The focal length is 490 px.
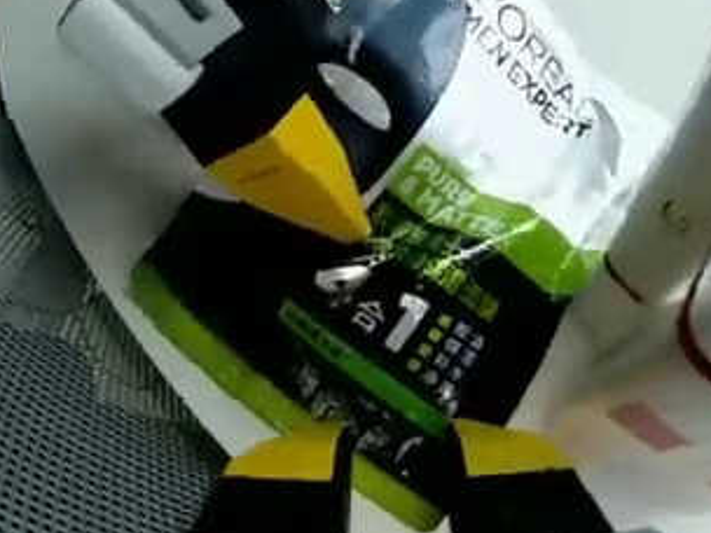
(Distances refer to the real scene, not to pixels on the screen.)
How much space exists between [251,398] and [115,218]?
0.279 ft

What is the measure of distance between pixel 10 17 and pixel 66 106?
0.147 meters

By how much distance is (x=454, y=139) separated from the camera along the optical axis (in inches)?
5.75

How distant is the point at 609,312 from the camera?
0.104 meters

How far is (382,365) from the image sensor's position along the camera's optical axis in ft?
0.428

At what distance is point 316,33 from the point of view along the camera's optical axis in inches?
4.84

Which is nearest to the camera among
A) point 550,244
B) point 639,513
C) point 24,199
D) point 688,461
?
point 688,461

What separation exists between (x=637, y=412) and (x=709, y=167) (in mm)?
44

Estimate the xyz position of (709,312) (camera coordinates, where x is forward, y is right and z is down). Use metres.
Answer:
(0.049, 0.043, 0.007)

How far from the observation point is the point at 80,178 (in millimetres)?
176

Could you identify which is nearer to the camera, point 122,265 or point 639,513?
point 639,513

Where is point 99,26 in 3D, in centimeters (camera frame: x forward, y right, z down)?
(7.8, -5.1, -4.4)

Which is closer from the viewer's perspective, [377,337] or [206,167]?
[206,167]

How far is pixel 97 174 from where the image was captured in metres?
0.175

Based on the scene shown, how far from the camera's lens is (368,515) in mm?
119

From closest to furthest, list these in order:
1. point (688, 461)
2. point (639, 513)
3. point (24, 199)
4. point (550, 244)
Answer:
1. point (688, 461)
2. point (639, 513)
3. point (550, 244)
4. point (24, 199)

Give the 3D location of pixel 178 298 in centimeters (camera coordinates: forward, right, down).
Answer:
(14.8, -5.5, 1.1)

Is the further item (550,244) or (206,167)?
(550,244)

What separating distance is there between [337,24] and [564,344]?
109 mm

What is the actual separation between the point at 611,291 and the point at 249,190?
0.090 m

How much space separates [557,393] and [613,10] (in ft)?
0.597

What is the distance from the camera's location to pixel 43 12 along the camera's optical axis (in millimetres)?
238

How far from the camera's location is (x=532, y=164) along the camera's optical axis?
0.491 feet
